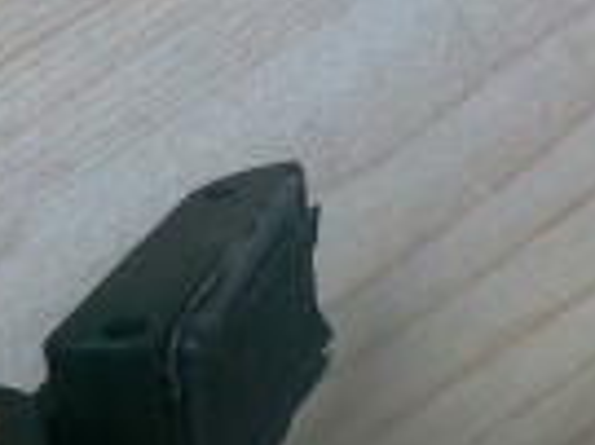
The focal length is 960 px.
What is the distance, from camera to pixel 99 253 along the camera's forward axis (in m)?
0.123

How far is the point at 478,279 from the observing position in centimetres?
11.5

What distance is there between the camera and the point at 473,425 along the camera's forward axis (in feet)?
0.362

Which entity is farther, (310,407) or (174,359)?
(310,407)

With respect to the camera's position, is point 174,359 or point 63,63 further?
point 63,63

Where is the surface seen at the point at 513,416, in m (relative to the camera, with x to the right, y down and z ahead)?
(0.025, 0.023, 0.110)

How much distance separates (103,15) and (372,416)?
0.061 metres

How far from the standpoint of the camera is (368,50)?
0.125m

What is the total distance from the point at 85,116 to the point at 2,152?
10 millimetres

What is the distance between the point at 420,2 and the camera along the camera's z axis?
12.5 cm

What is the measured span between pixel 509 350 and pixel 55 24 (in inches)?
2.76

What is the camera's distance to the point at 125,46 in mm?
130

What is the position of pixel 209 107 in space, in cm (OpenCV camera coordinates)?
(-1.0, -1.4, 12.6)

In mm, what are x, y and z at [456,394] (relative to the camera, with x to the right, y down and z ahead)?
(19, 20, 112)

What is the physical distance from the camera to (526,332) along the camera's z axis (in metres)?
0.112

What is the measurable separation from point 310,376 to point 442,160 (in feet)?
0.101

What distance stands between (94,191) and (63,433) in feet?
0.173

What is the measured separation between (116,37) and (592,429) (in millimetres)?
77

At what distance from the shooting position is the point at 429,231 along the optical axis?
4.61 inches

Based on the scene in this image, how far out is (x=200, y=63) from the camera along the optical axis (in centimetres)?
12.7

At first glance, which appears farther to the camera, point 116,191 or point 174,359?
point 116,191
